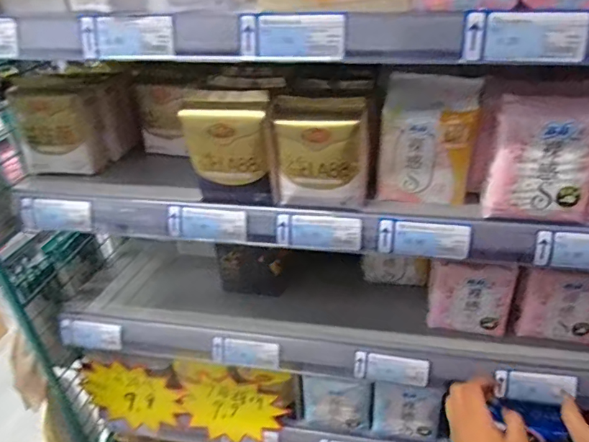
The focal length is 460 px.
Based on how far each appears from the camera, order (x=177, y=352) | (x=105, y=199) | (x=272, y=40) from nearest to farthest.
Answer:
(x=272, y=40) < (x=105, y=199) < (x=177, y=352)

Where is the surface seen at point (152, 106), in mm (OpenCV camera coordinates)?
(-196, -157, 641)

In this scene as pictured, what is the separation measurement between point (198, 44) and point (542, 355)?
0.54 meters

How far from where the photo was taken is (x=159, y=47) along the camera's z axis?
431 millimetres

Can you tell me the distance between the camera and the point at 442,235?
48.0 cm

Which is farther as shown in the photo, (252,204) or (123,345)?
(123,345)

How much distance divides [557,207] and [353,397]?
0.39 meters

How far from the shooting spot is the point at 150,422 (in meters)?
0.76

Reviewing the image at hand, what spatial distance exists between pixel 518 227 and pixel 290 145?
24.7 cm

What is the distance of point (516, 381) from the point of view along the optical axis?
0.56m

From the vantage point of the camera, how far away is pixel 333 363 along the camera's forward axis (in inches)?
24.03

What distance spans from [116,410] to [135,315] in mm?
220

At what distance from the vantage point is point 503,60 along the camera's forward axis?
1.223 ft

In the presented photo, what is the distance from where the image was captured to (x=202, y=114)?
465 millimetres

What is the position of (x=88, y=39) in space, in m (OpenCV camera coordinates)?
(-0.195, -0.172, 0.443)

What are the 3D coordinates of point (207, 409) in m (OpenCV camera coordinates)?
(-0.138, 0.300, 0.737)

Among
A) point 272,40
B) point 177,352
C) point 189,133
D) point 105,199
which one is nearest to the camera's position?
point 272,40

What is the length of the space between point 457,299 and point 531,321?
0.329 feet

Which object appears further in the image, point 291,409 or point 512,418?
point 291,409

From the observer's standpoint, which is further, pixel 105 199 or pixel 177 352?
pixel 177 352

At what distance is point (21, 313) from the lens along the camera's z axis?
63.0 cm

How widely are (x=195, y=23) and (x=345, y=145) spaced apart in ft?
0.58

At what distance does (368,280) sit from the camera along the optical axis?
713mm
